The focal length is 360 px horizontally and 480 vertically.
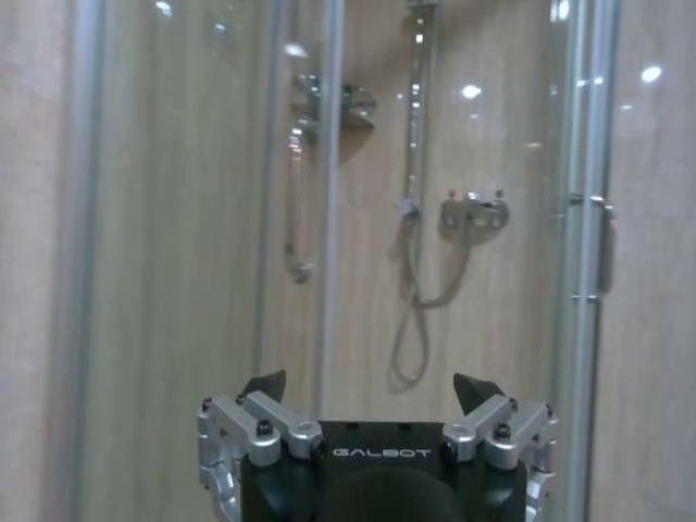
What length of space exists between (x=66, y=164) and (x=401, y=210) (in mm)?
817

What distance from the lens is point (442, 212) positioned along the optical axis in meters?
1.137

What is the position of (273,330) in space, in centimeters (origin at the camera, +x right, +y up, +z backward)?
(-10.5, -6.7, -45.4)

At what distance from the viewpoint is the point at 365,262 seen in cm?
121.4

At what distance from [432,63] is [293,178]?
896 millimetres

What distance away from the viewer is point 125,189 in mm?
589

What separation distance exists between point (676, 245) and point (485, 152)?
1.718 ft

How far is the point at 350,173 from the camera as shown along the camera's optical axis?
1.255 m

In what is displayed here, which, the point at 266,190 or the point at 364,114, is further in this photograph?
the point at 364,114

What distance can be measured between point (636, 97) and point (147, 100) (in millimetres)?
1186

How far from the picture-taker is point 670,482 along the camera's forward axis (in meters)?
0.913

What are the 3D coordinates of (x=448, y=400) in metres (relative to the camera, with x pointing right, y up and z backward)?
(0.290, -0.327, -1.098)

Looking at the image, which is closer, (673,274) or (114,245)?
(114,245)

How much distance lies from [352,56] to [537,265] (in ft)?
2.681

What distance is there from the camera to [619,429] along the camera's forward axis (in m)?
0.954

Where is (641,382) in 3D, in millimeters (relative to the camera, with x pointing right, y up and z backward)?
(764, -245, -945)

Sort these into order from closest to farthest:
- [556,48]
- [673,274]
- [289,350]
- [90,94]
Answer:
[289,350] < [90,94] < [673,274] < [556,48]

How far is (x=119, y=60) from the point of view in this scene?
581mm

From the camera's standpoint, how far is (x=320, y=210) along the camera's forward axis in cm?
45.6

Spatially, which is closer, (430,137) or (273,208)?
(273,208)

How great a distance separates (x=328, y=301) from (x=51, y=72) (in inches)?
19.97

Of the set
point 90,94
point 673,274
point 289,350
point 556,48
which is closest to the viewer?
point 289,350

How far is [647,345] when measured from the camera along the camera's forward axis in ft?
3.099
